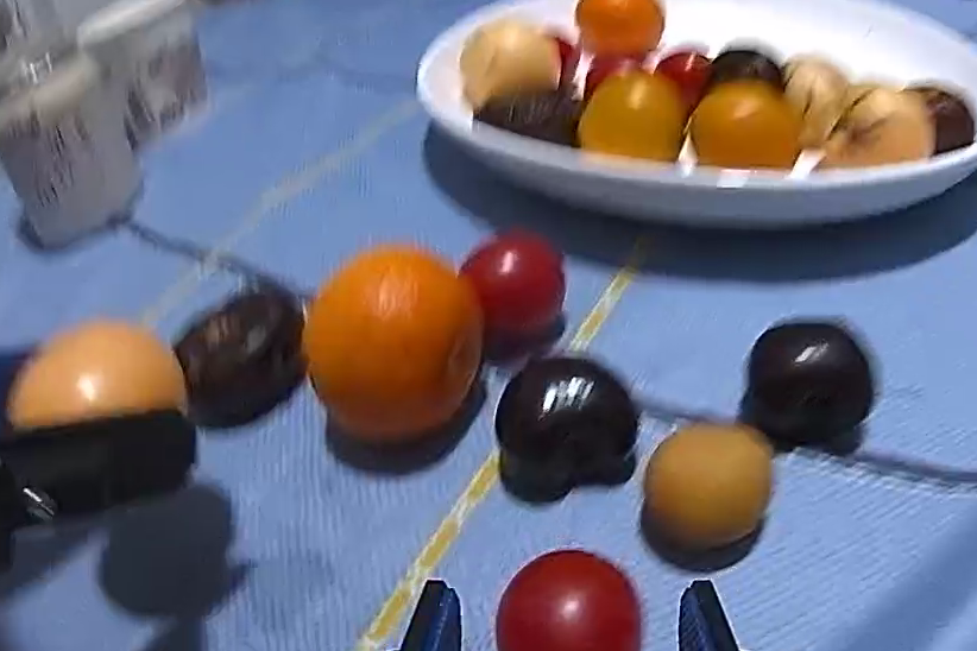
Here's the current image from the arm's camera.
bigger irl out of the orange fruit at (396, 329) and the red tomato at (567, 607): the orange fruit
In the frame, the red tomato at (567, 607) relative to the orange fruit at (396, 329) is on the right.
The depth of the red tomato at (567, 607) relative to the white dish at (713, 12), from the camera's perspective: closer.
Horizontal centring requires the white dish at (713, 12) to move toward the left.
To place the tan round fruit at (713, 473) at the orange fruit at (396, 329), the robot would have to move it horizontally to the left in the image.
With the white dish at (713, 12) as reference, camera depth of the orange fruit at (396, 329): closer.
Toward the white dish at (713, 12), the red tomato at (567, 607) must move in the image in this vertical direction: up.
